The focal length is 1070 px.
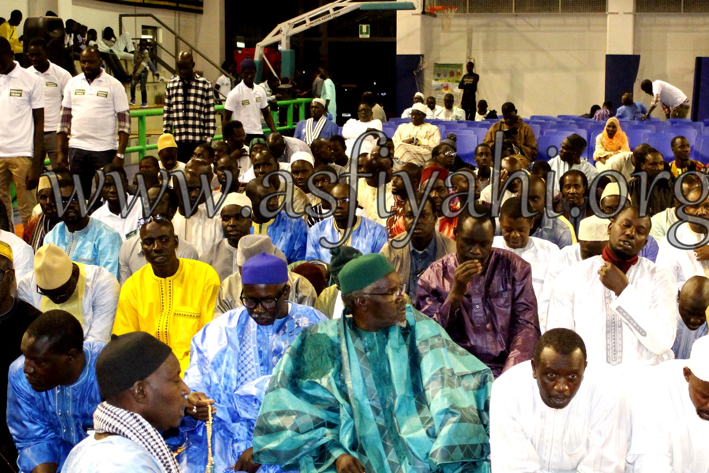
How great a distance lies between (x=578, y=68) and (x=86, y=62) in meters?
16.2

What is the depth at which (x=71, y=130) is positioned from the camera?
915cm

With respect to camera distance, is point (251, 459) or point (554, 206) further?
point (554, 206)

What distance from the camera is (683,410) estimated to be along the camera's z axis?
4.04 m

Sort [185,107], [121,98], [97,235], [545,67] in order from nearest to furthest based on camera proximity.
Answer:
[97,235], [121,98], [185,107], [545,67]

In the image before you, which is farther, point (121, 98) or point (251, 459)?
point (121, 98)

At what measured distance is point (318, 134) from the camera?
13.1 meters

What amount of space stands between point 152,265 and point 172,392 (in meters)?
2.77

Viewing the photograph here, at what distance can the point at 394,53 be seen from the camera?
2423 cm

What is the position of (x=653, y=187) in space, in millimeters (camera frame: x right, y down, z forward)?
(2322, -381, 8330)

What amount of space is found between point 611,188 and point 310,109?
9684 mm

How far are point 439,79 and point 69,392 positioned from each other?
19981mm

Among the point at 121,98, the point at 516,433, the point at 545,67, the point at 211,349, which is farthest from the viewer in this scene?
the point at 545,67

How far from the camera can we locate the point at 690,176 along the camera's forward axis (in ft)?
22.3

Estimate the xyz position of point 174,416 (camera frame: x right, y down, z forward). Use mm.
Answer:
(-466, 466, 2766)

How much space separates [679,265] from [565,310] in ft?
4.28

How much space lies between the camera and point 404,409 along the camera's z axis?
4.37m

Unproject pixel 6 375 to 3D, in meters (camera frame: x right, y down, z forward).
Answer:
(-1.54, 0.61, 4.74)

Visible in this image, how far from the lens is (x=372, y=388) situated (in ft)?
14.3

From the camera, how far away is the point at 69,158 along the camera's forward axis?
362 inches

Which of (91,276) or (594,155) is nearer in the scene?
(91,276)

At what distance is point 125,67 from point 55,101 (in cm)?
917

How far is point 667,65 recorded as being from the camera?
75.6ft
